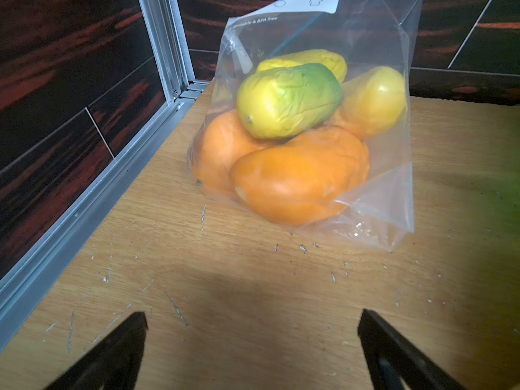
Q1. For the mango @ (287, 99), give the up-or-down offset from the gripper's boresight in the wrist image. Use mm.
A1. up by 76 millimetres

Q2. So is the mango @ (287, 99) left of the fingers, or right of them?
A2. right

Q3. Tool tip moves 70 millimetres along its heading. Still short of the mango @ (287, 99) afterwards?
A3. yes

